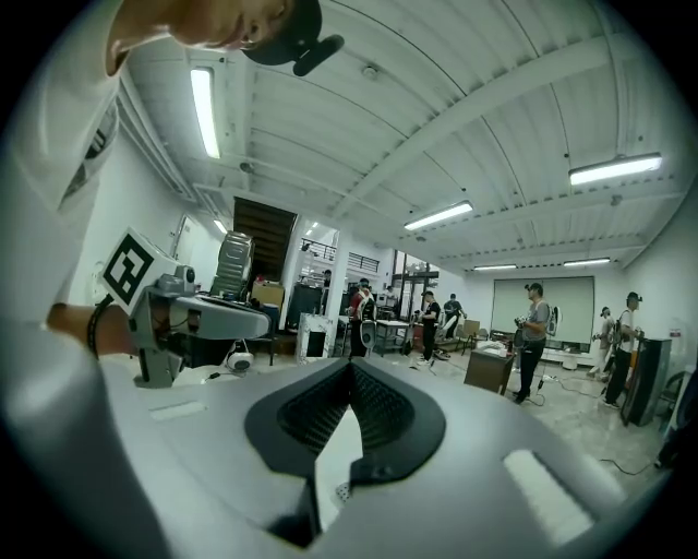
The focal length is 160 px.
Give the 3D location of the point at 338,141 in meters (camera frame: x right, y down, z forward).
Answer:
(-0.160, -1.518, 1.551)

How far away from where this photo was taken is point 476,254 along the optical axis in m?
3.988

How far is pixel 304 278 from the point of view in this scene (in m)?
4.203

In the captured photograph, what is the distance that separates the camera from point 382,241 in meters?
3.821

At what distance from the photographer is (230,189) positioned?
7.224 ft

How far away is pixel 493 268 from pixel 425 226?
8.276ft

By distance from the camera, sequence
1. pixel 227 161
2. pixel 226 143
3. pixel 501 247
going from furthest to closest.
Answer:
pixel 501 247
pixel 227 161
pixel 226 143

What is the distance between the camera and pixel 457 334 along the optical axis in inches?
182.00

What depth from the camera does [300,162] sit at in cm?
192.3

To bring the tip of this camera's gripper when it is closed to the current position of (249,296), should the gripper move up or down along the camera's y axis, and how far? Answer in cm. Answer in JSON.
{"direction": "down", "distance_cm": 27.3}

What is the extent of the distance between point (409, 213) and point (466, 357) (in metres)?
4.099

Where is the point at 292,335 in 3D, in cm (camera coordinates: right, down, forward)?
(-112.2, 112.1, 287.9)

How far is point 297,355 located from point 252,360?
0.932 meters

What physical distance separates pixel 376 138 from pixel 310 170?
3.577 ft

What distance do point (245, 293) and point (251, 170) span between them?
2.030 metres

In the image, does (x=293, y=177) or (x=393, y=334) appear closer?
(x=293, y=177)

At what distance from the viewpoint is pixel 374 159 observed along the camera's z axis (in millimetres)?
1761

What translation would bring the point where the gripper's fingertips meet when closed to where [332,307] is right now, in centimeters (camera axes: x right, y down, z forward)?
(-38.6, 54.5, 296.9)

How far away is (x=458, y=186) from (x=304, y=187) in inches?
91.44

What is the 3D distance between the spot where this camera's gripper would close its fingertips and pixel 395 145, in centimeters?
208.3

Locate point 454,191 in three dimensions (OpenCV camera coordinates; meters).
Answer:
(1.430, -1.188, 1.957)

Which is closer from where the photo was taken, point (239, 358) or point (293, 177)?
point (239, 358)

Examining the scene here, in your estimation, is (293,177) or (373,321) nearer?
(293,177)

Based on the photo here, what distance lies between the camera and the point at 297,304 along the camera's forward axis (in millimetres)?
3077

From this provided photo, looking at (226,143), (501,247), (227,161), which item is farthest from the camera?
(501,247)

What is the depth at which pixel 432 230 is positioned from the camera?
323.0cm

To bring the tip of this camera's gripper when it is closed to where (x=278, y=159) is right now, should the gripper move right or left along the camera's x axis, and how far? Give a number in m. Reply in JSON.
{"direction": "left", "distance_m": 1.020}
